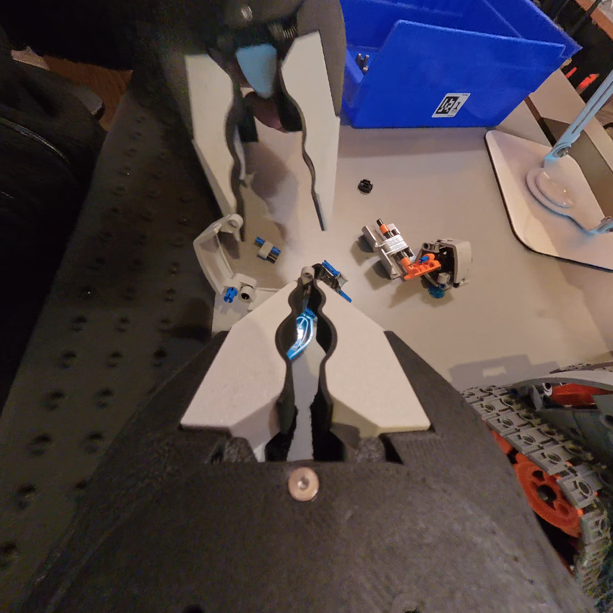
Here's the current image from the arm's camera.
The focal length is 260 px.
From the viewpoint of this shot, is the black perforated board at (100, 298) under 24 cm away?
[A] Yes
[B] No
A
I'd like to know the distance between the tracked model at (547, 464) and the blue bin at (447, 66).
[A] 19 cm
[B] 38 cm
[C] 76 cm
B
Distance from camera: which is greater, the tracked model at (547, 464) or the blue bin at (447, 66)?
[A] the tracked model
[B] the blue bin
B
